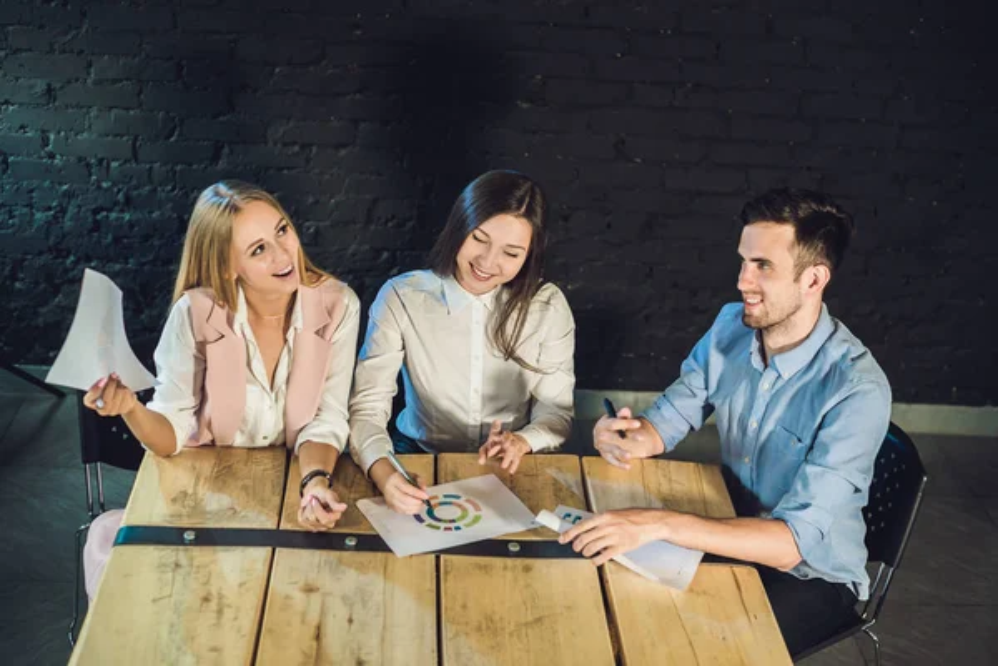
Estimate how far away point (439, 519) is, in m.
2.006
